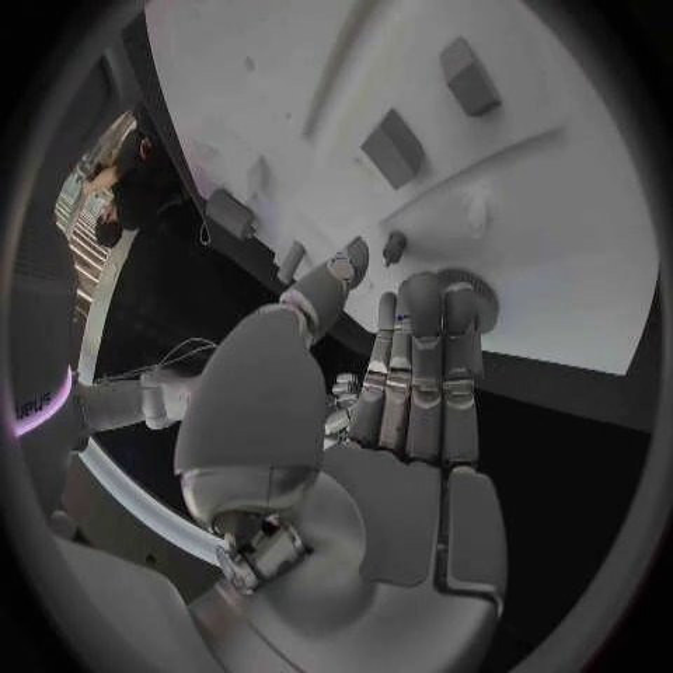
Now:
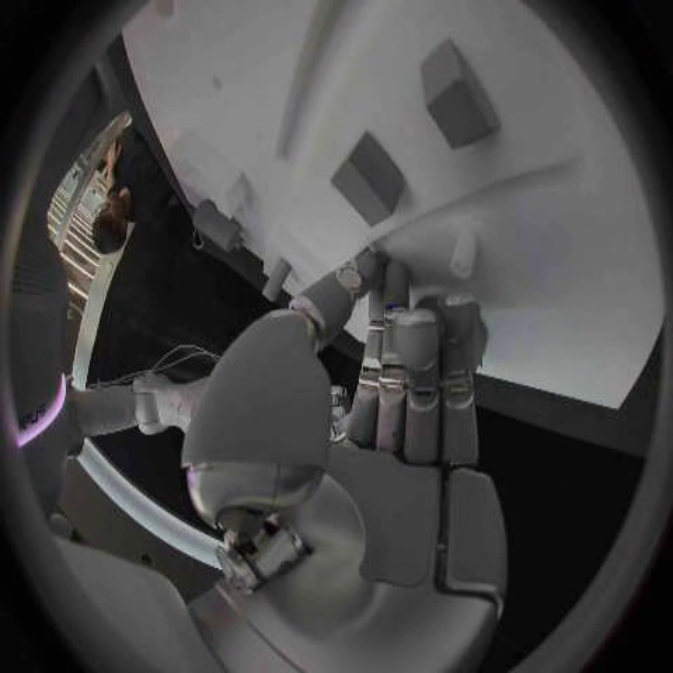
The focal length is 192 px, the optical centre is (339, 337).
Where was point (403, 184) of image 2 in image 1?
[422, 155]
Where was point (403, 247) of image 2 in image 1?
[417, 219]
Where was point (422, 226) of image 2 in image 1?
[437, 197]
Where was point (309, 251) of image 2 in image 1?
[325, 232]
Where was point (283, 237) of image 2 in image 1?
[300, 219]
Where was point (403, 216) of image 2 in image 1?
[419, 187]
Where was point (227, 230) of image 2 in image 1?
[240, 219]
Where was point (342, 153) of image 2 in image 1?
[367, 129]
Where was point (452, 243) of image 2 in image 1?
[464, 211]
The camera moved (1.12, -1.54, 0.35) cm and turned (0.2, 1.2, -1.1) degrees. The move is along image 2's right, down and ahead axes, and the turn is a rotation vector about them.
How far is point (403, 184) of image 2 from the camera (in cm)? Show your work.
In image 1: (422, 155)
Lens distortion: too large to triangulate
Depth by eye ~ 5.8 cm
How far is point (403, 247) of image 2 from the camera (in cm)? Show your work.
In image 1: (417, 219)
Lens distortion: too large to triangulate
Depth by eye ~ 10.0 cm
